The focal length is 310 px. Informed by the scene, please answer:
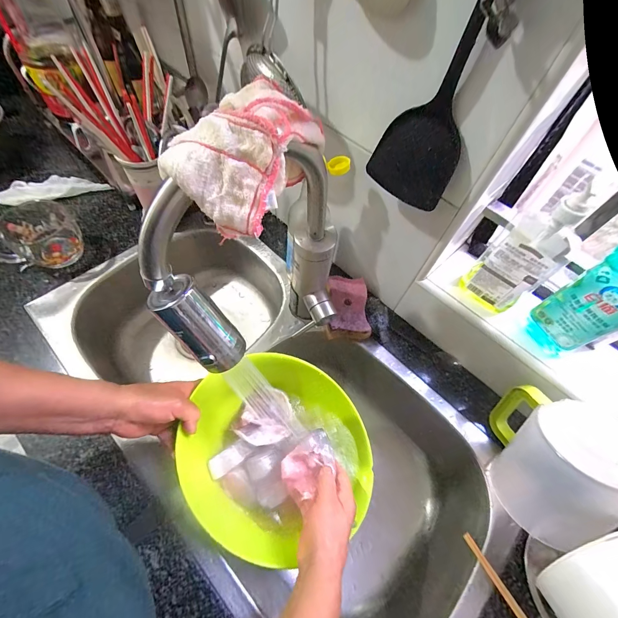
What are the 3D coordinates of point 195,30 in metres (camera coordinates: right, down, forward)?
(-0.211, -0.519, 0.568)

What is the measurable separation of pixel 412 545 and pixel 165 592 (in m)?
0.38

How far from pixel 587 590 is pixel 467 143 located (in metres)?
0.46

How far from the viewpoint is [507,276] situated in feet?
1.34

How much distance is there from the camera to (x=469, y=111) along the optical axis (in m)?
0.30

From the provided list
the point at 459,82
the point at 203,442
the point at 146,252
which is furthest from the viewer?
the point at 203,442

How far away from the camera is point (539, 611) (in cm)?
35.6

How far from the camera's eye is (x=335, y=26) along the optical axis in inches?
13.96

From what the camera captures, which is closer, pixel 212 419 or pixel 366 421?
pixel 212 419

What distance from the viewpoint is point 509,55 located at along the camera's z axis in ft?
0.86

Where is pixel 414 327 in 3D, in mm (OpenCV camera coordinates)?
(195, 34, 563)

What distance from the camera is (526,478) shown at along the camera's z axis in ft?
1.32

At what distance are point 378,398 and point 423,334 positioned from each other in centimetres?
17.0

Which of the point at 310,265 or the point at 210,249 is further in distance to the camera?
the point at 210,249

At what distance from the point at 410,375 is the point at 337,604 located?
320 mm

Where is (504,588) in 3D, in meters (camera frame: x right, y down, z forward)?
(0.248, 0.355, 0.388)

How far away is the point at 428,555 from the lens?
19.46 inches

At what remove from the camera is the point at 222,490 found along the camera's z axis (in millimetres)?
423

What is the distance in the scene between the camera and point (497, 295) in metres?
0.44

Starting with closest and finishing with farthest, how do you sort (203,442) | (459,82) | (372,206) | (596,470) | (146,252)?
(146,252)
(459,82)
(596,470)
(203,442)
(372,206)

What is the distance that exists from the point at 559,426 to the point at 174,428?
0.48 m

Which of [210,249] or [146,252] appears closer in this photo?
[146,252]

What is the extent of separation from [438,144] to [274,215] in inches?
16.26
